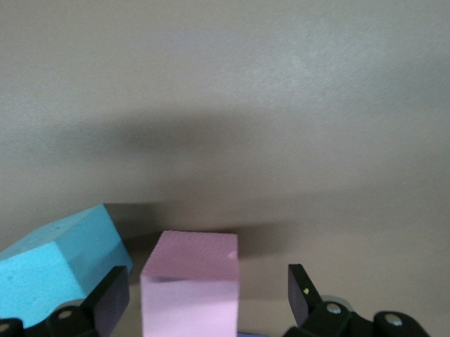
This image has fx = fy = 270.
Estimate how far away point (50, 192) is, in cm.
21.1
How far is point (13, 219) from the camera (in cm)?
21.7
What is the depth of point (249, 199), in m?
0.209
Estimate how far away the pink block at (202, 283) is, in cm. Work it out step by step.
True span ≈ 5.8 cm
Edge pixels: (140, 283), (238, 283)
Span in pixels = 238 − 140 = 98 px
Depth = focal length × true span / span in pixels = 270 × 5.8 / 98 = 16.0 cm
